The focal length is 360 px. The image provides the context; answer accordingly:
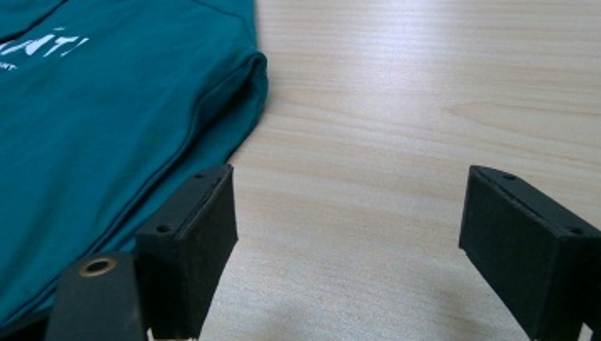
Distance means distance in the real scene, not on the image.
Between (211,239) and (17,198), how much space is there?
0.138 meters

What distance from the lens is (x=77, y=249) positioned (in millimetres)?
142

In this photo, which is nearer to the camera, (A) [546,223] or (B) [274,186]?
(A) [546,223]

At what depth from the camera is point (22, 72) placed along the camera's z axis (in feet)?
0.787

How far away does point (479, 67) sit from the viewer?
7.25 inches

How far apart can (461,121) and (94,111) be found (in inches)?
7.40

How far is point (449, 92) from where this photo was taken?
0.175 meters

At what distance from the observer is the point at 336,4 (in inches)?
9.95

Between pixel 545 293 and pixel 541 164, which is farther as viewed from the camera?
pixel 541 164

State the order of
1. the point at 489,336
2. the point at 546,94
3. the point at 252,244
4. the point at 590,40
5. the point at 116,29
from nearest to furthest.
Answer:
1. the point at 489,336
2. the point at 252,244
3. the point at 546,94
4. the point at 590,40
5. the point at 116,29

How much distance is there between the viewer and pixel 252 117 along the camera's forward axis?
0.583 ft

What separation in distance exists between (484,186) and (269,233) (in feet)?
0.265

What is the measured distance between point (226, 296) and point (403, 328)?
5.8 centimetres

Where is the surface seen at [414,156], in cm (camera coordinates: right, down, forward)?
(4.9, -0.6, 15.2)

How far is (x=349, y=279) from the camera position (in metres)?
0.122

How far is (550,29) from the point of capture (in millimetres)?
197

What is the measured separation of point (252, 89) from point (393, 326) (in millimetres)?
126

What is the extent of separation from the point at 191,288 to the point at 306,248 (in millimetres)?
67

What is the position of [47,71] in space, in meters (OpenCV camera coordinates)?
(-0.161, -0.063, 0.235)

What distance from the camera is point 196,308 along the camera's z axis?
0.235ft

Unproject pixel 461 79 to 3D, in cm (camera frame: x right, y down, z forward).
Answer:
(8.2, -4.6, 18.0)

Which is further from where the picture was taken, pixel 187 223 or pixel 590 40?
pixel 590 40

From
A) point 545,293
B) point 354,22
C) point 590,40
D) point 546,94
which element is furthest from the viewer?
point 354,22
